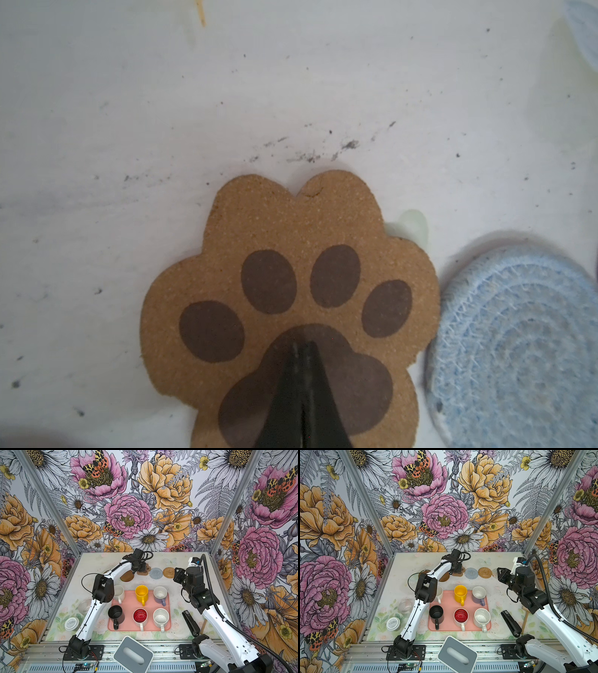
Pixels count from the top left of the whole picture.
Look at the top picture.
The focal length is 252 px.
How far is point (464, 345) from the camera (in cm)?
11.3
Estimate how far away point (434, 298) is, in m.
0.109
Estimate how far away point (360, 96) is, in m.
0.114
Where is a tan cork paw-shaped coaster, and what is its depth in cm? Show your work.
Location: (287, 307)
Endpoints: (142, 309), (439, 309)
Size in the image = 439 - 142 = 297 px
Real size: about 11.9 cm
Depth = focal length * real size / size in the image = 252 * 11.9 / 297 = 10.1 cm
